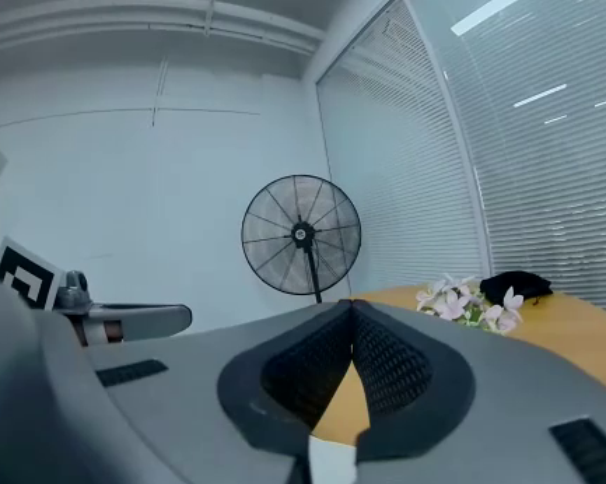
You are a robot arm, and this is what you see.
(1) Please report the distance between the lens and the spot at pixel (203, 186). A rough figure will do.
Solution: 1.5 m
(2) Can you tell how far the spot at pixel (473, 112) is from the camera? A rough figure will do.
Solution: 0.6 m
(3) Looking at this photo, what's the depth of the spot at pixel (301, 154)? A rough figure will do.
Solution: 1.8 m
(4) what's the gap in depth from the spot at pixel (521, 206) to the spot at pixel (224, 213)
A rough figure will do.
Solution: 1.1 m
